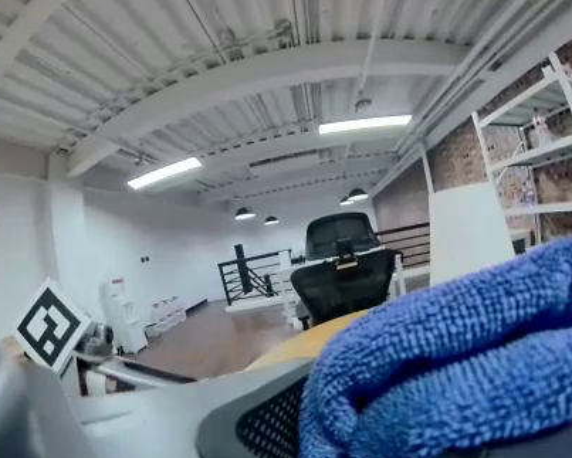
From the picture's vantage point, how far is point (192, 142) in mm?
3401

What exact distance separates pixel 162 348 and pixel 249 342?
1391 mm

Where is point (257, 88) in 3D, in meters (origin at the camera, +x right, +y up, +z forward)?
(-0.325, 1.340, 1.957)

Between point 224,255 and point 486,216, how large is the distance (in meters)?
5.120

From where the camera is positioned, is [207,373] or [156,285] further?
[156,285]

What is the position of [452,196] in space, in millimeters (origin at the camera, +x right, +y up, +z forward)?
(240, 56, 255)

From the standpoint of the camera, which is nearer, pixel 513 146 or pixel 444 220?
pixel 444 220

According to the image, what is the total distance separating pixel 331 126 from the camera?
2416mm

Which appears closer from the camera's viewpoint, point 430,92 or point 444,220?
point 444,220

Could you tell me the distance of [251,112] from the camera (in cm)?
291.1

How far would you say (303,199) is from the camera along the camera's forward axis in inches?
175.58

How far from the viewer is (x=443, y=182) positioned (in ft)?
9.870

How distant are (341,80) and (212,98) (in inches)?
58.93

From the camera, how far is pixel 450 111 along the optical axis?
2.365 metres

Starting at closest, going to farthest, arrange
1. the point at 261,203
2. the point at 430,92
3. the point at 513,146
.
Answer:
1. the point at 513,146
2. the point at 430,92
3. the point at 261,203

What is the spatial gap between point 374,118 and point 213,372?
10.436 ft

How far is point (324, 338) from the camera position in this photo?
0.654 meters

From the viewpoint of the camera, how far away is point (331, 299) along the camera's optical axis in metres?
0.994

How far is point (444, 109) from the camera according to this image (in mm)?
2303

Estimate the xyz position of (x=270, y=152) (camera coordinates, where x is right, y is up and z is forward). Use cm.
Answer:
(-29.6, 131.6, 372.9)

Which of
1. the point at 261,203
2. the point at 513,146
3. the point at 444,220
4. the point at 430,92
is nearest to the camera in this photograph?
the point at 444,220

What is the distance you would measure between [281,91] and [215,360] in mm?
3163

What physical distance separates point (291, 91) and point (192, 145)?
1.870m
